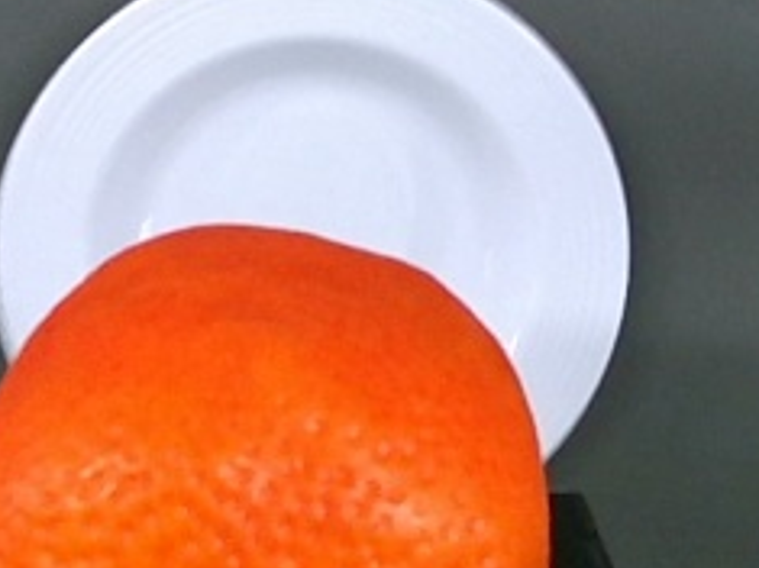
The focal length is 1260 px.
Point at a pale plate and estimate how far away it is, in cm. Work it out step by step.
Location: (331, 117)
Edges: (24, 123), (628, 236)
Span in pixels = sqrt((628 - 24)^2 + (236 - 123)^2) = 614 px
Real span: about 21.2 cm
Distance = focal length * real span / span in pixels = 1260 * 21.2 / 614 = 43.5 cm
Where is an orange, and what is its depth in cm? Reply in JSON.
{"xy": [243, 553], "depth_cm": 11.7}
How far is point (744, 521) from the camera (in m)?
0.494
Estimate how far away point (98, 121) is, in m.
0.429
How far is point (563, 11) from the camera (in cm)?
45.4
